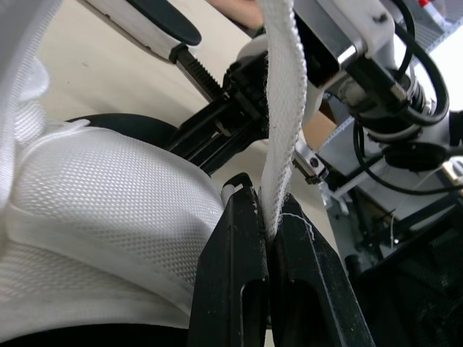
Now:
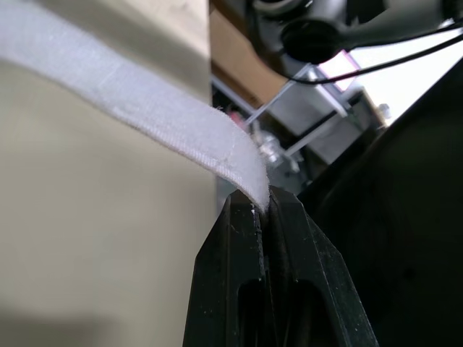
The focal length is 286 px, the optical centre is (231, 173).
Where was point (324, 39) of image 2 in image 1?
[430, 159]
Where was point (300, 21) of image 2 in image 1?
[408, 143]
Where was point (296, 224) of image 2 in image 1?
on the gripper
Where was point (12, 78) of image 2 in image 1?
hidden
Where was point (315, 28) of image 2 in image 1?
[422, 151]
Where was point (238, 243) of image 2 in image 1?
on the gripper
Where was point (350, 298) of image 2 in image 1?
on the gripper
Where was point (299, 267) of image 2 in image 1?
on the gripper
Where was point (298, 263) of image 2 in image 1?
on the gripper
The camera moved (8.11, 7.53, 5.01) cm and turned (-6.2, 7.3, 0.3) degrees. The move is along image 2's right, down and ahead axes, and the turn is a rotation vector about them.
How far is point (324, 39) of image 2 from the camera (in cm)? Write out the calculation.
Match in image 1: (430, 159)
Lens distortion: small
With the camera's turn undone = (430, 159) rotated by (6.2, -7.3, -0.3) degrees = (382, 129)
Disparity in y = 129 - 39 = 90 px
Pixels from centre = 129 - 173 = -44 px
Depth = (focal length · move down - pixels from centre · move ahead) / disparity = (286 · 7.53 - (-44) · 5.01) / 90 = (2153.58 - (-220.44)) / 90 = 2374.02 / 90 = 26.4 cm
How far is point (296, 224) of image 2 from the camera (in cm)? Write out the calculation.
Match in image 1: it moves with the camera, so can't triangulate
Estimated depth ≈ 7.0 cm
